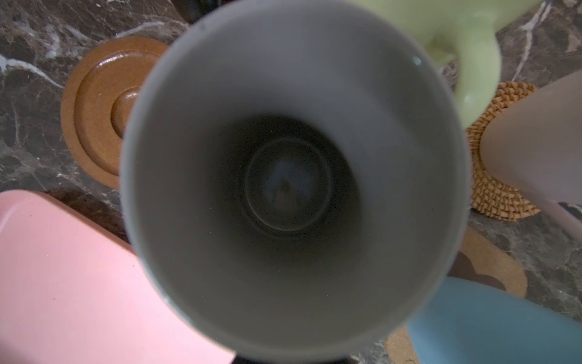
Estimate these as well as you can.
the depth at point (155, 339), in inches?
It's about 6.4 inches away.
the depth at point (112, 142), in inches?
It's about 6.1 inches away.
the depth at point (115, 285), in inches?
It's about 6.4 inches away.
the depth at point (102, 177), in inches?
It's about 6.0 inches away.
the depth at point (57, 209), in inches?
It's about 6.3 inches away.
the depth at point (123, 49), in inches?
It's about 6.0 inches away.
